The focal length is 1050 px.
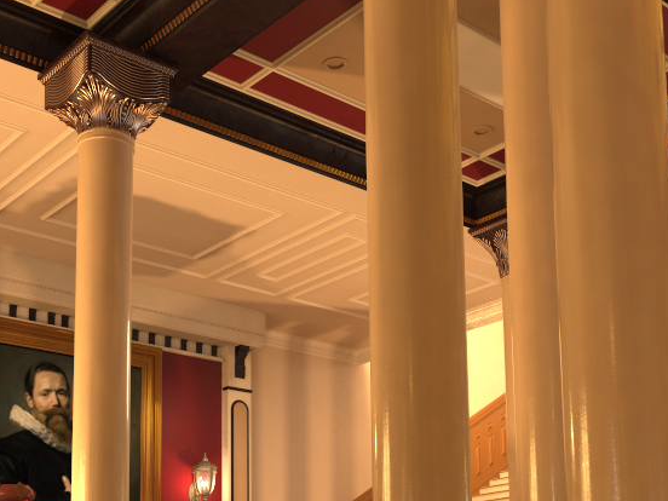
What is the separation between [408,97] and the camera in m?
4.00

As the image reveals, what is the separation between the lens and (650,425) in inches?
116

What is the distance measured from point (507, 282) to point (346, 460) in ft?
18.5

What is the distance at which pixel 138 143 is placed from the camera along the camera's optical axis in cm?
917

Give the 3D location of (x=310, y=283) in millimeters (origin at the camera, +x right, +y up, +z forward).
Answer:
(-279, -396, 12553)

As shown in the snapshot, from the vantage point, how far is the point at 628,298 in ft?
10.1

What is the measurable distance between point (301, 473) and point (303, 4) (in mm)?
8009

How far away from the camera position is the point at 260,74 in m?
8.03

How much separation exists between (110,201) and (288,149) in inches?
84.2

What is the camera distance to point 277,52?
7812mm

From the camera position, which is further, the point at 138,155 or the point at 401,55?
the point at 138,155

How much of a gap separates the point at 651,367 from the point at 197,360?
410 inches

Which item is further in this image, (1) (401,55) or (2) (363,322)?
(2) (363,322)

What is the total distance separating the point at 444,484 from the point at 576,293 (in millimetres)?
803

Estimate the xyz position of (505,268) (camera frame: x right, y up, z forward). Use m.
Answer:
(1.54, -0.17, 9.78)

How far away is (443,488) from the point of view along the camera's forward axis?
11.5ft

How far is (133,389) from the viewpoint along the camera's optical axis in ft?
40.3

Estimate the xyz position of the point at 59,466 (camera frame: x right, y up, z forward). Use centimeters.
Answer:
(-299, -233, 1133)

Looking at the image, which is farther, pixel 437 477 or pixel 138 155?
pixel 138 155

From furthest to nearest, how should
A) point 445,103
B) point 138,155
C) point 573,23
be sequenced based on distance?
point 138,155, point 445,103, point 573,23

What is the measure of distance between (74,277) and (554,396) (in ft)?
27.8

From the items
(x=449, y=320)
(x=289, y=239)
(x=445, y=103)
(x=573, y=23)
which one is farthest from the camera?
(x=289, y=239)

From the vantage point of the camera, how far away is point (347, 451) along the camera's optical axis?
1462 cm
